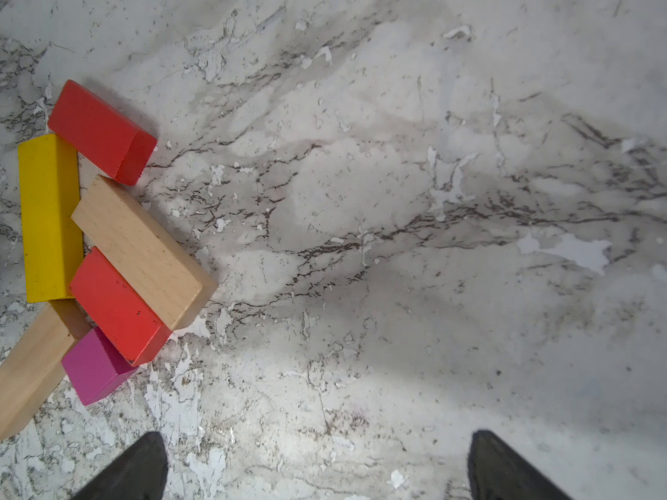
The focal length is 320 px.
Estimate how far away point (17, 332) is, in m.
0.209
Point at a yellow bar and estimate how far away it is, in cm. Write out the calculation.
Position in the image: (47, 156)
Opposite edges: (46, 135), (56, 299)
Size in the image = sqrt((56 - 46)^2 + (299 - 135)^2) = 164 px
Actual size ≈ 9.1 cm
Depth = focal length * actual size / size in the image = 320 * 9.1 / 164 = 17.8 cm
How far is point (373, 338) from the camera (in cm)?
14.9
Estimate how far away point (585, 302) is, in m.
0.128
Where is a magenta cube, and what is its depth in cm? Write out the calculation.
Position in the image: (97, 367)
Opposite edges: (73, 347), (113, 390)
Size in the image = sqrt((113 - 73)^2 + (390 - 347)^2) = 59 px
Actual size ≈ 3.2 cm
Depth = focal length * actual size / size in the image = 320 * 3.2 / 59 = 17.4 cm
